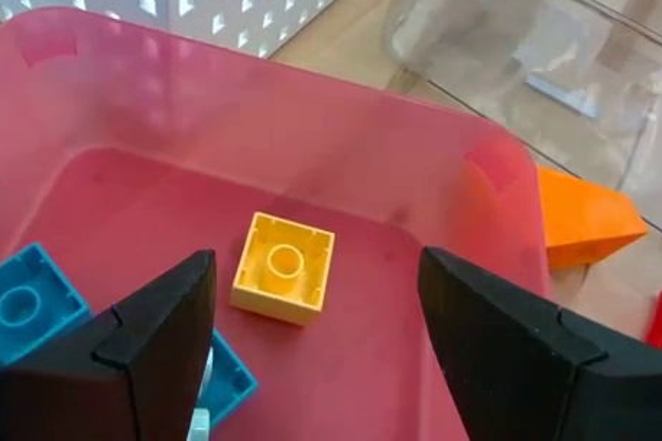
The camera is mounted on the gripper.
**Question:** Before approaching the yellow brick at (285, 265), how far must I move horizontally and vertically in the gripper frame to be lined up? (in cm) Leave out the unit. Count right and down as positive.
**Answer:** [-0.8, 3.2]

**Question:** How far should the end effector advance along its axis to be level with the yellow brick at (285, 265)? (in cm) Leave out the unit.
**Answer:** 5.7

